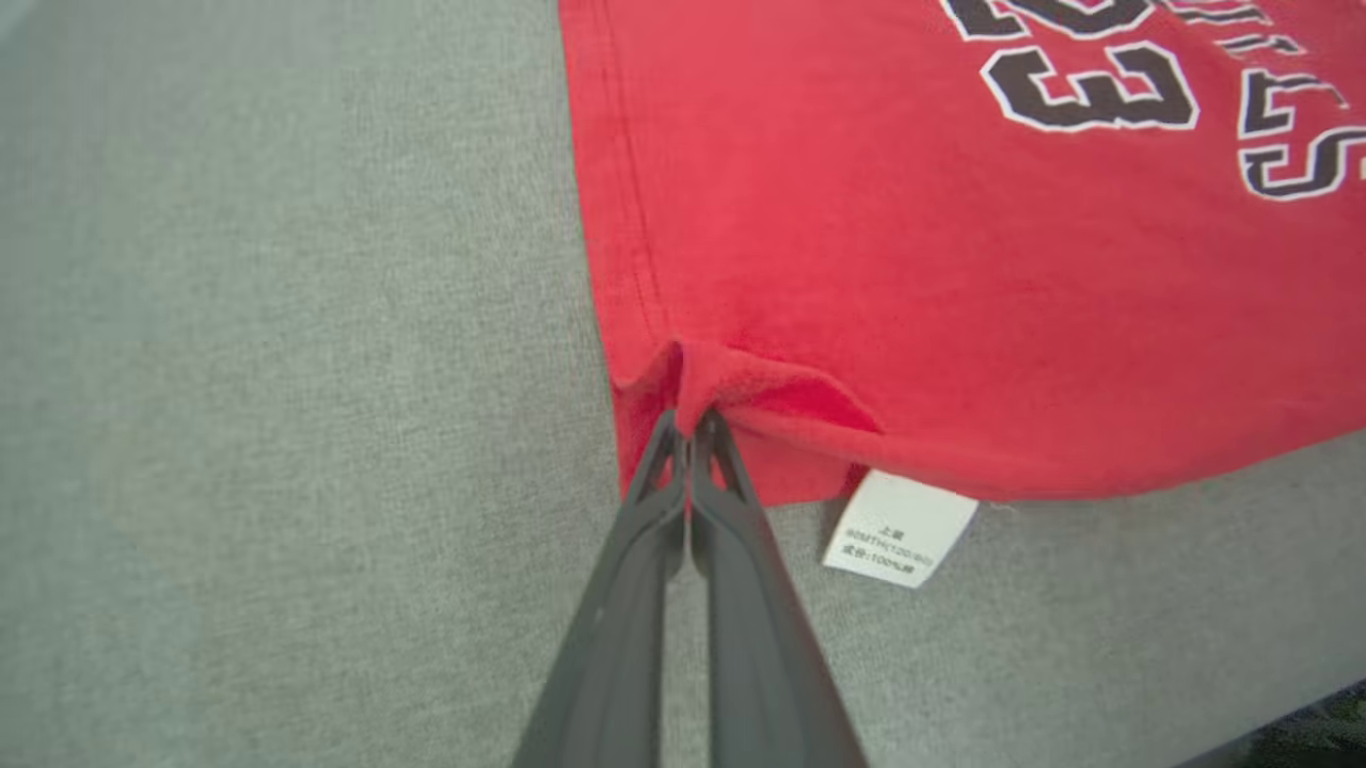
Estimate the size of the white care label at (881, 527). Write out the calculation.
Actual size: about 3.0 cm
Opposite edges: (840, 515), (952, 548)
Size in the image = sqrt((952 - 840)^2 + (548 - 515)^2) = 117 px
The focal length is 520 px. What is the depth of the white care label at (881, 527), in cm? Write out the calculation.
Distance from the camera = focal length * actual size / size in the image = 520 * 3.0 / 117 = 13.3 cm
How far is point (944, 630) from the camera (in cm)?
12.7
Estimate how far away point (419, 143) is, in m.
0.17
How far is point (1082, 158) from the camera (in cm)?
16.4
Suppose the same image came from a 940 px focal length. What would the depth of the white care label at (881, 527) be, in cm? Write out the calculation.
Distance from the camera = focal length * actual size / size in the image = 940 * 3.0 / 117 = 24.1 cm
